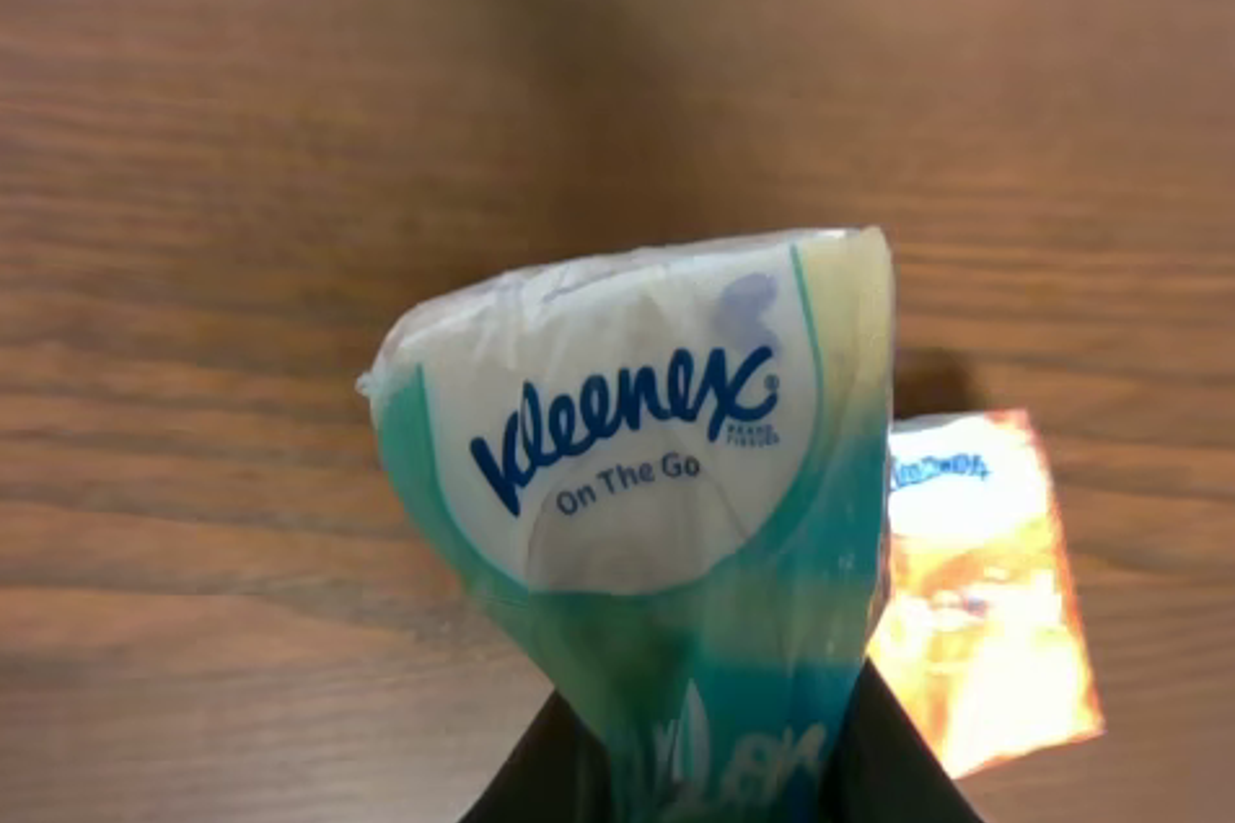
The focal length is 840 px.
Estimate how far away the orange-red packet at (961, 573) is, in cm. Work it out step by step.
Physical size ≈ 7.4 cm
Edge pixels: (928, 416), (1001, 758)
Apparent size = √((1001 - 928)² + (758 - 416)²) = 350 px
Distance = focal length · physical size / apparent size = 840 · 7.4 / 350 = 17.8 cm
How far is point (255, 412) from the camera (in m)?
0.183
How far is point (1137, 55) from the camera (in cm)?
24.9
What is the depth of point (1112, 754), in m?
0.214
